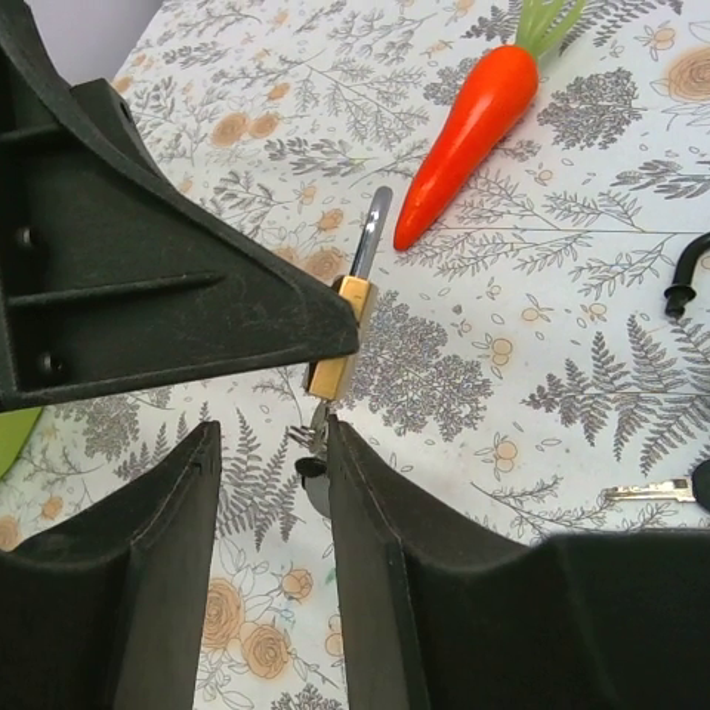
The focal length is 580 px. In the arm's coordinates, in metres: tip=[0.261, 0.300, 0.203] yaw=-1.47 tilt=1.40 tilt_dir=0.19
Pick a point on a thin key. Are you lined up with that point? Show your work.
Thin key: at (678, 488)
Where the gripper would land, going straight down: (457, 557)
Offset right in the image: about 0.103 m
Offset up in the image: about 0.020 m
Image right, in the arm's axes = (cos(yaw), sin(yaw)) = (cos(-1.47), sin(-1.47)) = (0.101, -0.995)
Image up, in the arm's axes = (-sin(yaw), cos(yaw)) = (0.995, 0.101)
Move = offset right * image right + offset up * image up = 0.103 * (0.101, -0.995) + 0.020 * (0.995, 0.101) = (0.030, -0.100) m
Target = tip + move = (0.261, 0.300) + (0.030, -0.100) = (0.291, 0.200) m
Distance to move = sqrt(0.030^2 + (-0.100)^2) = 0.104 m
Lined up (within 0.02 m)? 0.104 >= 0.02, so no
